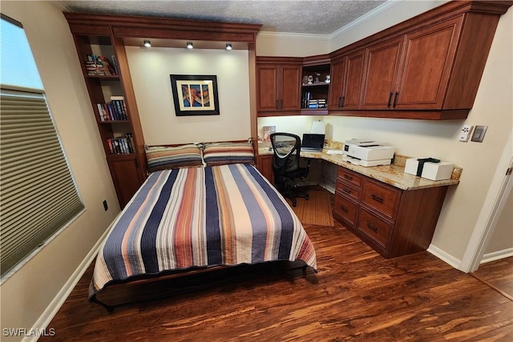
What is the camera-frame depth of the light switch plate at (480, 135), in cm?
162.8
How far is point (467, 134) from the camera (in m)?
1.708
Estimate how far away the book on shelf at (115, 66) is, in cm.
253.9
